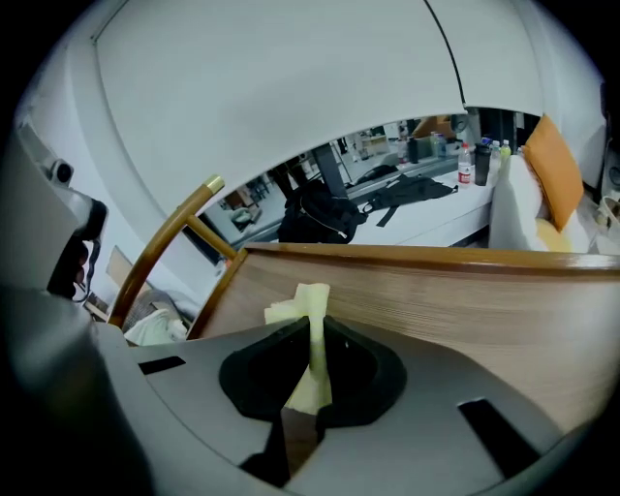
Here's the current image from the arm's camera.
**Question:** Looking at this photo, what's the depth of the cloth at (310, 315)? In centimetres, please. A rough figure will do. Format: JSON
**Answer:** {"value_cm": 10}

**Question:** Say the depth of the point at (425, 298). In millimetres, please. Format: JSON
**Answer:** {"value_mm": 79}

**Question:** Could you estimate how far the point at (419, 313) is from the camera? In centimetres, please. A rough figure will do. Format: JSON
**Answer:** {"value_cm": 8}

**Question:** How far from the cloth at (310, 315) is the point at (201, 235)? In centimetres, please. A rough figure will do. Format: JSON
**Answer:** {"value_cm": 22}

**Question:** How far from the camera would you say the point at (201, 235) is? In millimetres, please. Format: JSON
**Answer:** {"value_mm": 200}

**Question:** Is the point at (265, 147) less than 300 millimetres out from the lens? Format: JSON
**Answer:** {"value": false}

